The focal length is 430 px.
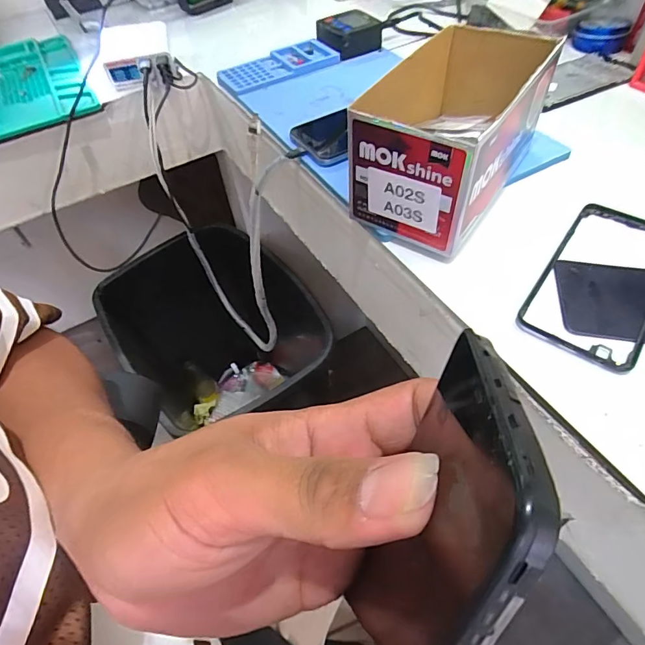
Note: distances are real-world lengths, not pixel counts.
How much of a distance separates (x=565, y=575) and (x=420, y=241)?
32.70 inches

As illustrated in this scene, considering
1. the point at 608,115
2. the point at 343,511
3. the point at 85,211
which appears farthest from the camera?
the point at 85,211

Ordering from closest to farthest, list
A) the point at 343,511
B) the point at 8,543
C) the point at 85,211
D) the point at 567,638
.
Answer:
the point at 343,511, the point at 8,543, the point at 567,638, the point at 85,211

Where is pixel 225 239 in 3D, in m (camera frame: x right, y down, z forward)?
(-0.186, -0.160, 0.824)

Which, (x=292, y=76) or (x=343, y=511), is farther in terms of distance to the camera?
(x=292, y=76)

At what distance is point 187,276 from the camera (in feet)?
2.610

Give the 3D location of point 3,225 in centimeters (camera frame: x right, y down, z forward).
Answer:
(-44.3, -13.5, 59.6)

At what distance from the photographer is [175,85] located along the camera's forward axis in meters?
0.566

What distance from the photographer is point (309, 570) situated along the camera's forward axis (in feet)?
0.518

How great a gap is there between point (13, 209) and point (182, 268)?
266 millimetres

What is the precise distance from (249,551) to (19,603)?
0.106 m

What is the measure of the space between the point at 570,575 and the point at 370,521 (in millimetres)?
981

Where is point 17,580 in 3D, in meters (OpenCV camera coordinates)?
(-0.114, 0.097, 0.161)

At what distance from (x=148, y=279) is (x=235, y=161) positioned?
0.290m

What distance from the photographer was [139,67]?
1.775 ft

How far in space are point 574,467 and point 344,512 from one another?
21.3cm

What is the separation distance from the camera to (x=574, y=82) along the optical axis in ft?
1.607

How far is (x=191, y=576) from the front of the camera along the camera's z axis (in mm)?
120

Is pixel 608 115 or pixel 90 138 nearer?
pixel 608 115

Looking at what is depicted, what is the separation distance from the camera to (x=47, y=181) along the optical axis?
575 millimetres

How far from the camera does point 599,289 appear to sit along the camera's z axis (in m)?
0.310

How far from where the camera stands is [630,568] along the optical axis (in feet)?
0.859

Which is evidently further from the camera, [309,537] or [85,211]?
[85,211]
